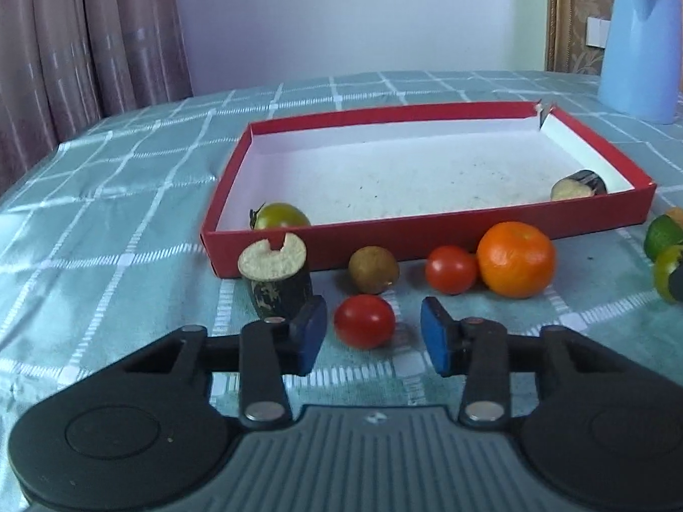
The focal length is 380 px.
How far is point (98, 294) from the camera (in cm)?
19.4
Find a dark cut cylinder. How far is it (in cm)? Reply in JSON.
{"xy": [278, 276], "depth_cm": 16.8}
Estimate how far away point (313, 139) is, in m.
0.361
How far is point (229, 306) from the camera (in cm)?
19.2
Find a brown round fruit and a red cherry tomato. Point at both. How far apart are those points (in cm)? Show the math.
Brown round fruit: at (373, 267), depth ≈ 19.1 cm
Red cherry tomato: at (365, 322), depth ≈ 16.0 cm
Gap across the image ≈ 2.0 cm
Depth gap = 19.1 − 16.0 = 3.1 cm
Total distance = √(gap across the image² + depth gap²) = √(2.0² + 3.1²) = 3.7 cm
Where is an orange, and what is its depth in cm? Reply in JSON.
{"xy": [516, 256], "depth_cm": 17.9}
